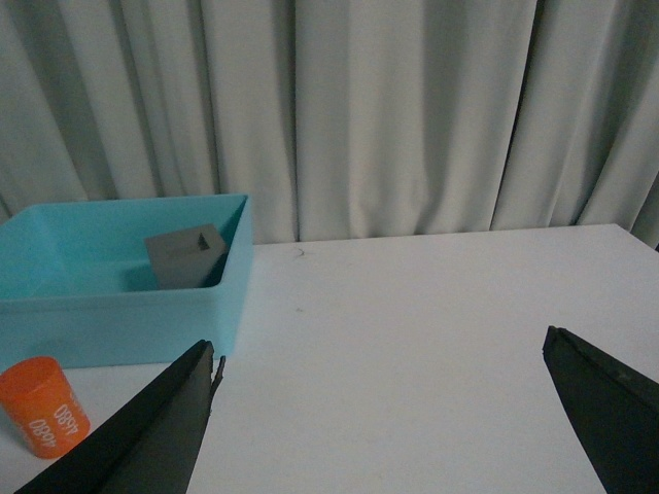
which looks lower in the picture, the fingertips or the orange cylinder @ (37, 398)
The orange cylinder @ (37, 398).
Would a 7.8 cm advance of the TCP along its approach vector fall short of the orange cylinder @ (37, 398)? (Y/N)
Y.
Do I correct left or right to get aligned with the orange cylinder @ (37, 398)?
Left.
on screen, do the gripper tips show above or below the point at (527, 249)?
Below.
